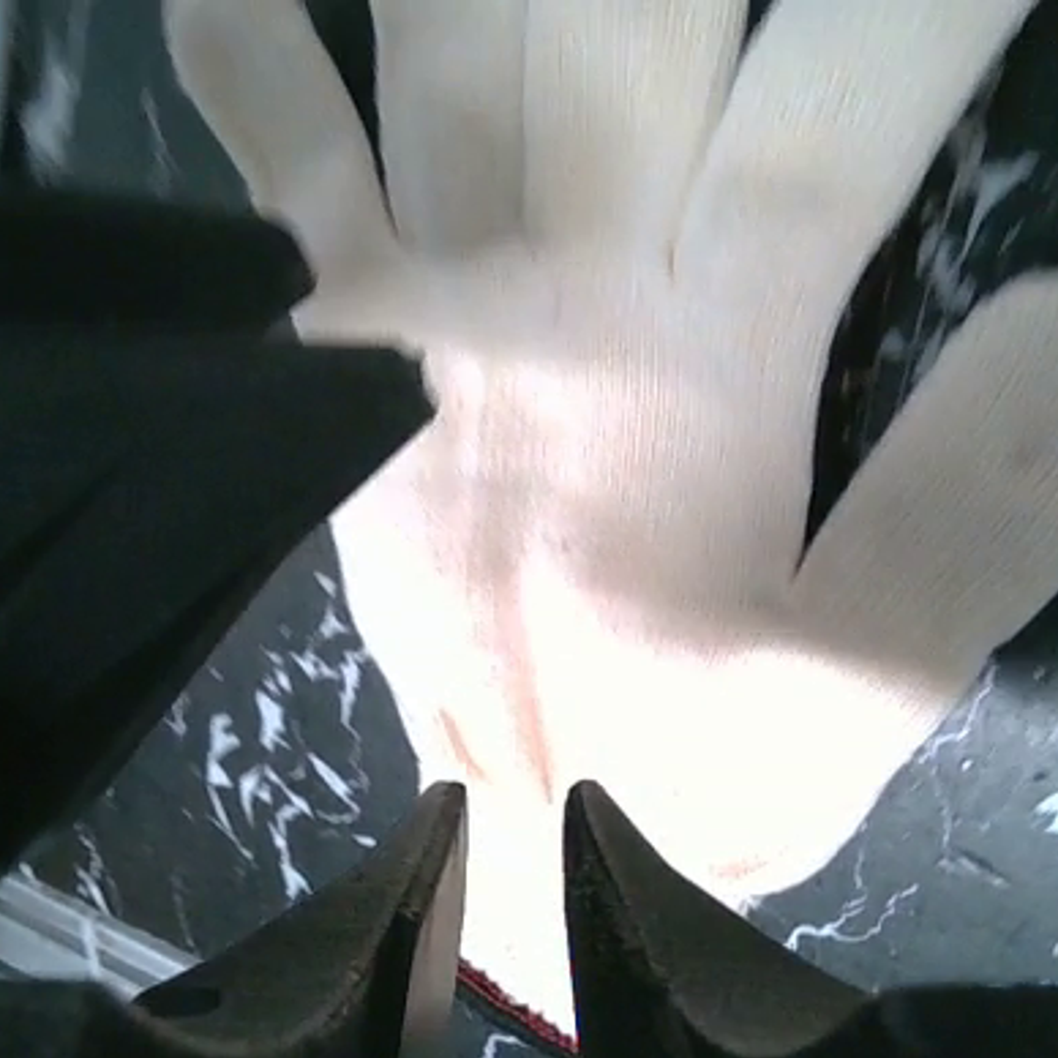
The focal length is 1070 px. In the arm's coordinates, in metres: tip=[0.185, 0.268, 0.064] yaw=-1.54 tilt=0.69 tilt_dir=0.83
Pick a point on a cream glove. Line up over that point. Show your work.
Cream glove: at (620, 252)
Where the gripper would land: (658, 688)
Offset right in the image ~ -0.011 m
Offset up in the image ~ 0.071 m
Image right, in the arm's axes = (cos(yaw), sin(yaw)) = (cos(-1.54), sin(-1.54)) = (0.031, -1.000)
Image up, in the arm's axes = (-sin(yaw), cos(yaw)) = (1.000, 0.031)
Move = offset right * image right + offset up * image up = -0.011 * (0.031, -1.000) + 0.071 * (1.000, 0.031) = (0.071, 0.013) m
Target = tip + move = (0.185, 0.268) + (0.071, 0.013) = (0.256, 0.281) m
Length of the move = sqrt(0.071**2 + 0.013**2) = 0.072 m
Already lined up (within 0.02 m)? 0.072 >= 0.02, so no
